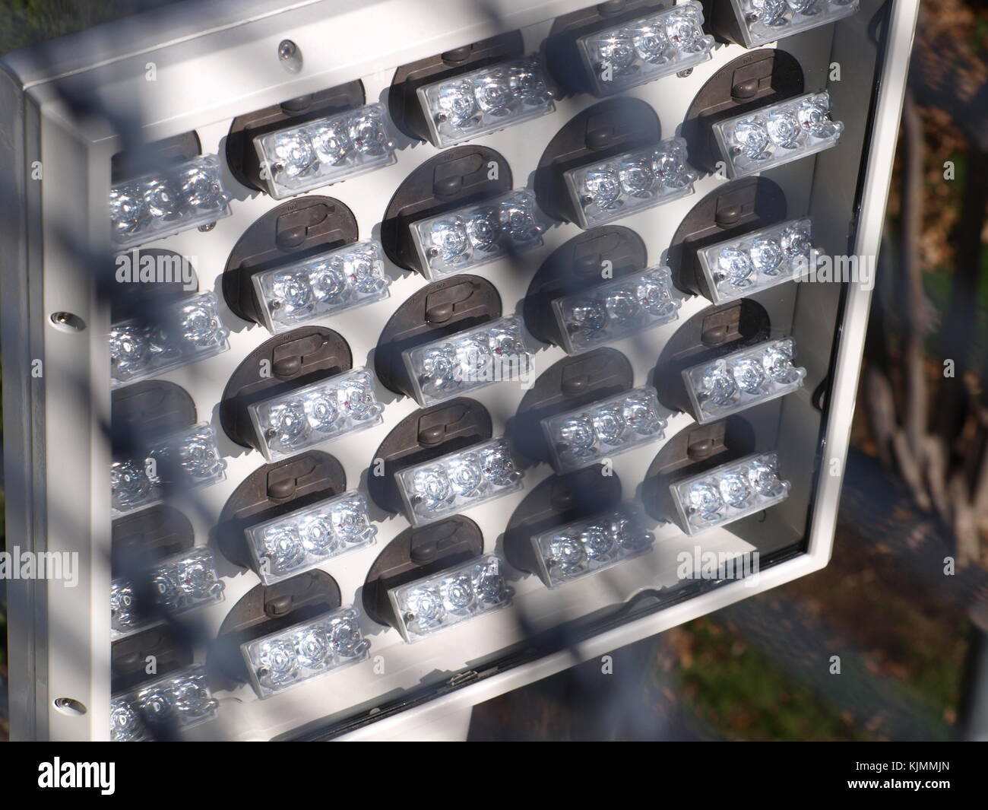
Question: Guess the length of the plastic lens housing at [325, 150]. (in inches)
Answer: Approx. 2.6 inches

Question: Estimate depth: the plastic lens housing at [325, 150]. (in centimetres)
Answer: Approx. 86.7 centimetres

